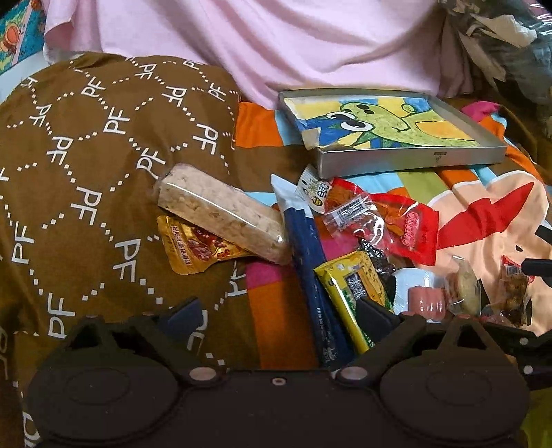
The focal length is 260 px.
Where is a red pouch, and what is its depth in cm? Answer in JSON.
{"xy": [411, 231], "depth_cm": 24.1}
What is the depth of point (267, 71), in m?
0.379
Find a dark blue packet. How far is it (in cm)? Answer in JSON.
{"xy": [309, 273], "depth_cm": 18.6}
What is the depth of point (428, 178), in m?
0.297
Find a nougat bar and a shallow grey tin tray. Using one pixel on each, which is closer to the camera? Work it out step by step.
Nougat bar: at (224, 215), depth ≈ 19.7 cm
Shallow grey tin tray: at (411, 160), depth ≈ 27.8 cm
Compare the depths: 19.7 < 27.8
Closer: nougat bar
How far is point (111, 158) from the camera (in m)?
0.198
